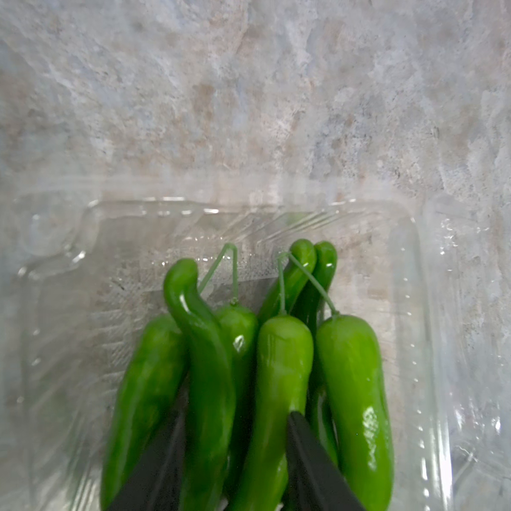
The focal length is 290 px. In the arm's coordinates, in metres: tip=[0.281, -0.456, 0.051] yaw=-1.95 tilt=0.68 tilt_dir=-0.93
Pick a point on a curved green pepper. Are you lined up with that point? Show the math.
Curved green pepper: at (155, 373)
Going straight down, the gripper lands at: (235, 422)
Gap right in the picture ≈ -0.026 m
Gap up in the picture ≈ 0.016 m
Picture right, in the arm's axes = (cos(yaw), sin(yaw)) = (cos(-1.95), sin(-1.95)) = (-0.370, -0.929)
Picture up, in the arm's axes = (-sin(yaw), cos(yaw)) = (0.929, -0.370)
Move = gap right * picture right + gap up * picture up = -0.026 * (-0.370, -0.929) + 0.016 * (0.929, -0.370) = (0.024, 0.018) m
New position = tip + move = (0.281, -0.456) + (0.024, 0.018) = (0.305, -0.438) m
Length of the move = sqrt(0.024^2 + 0.018^2) = 0.030 m
Lined up (within 0.02 m)? 0.030 >= 0.02, so no
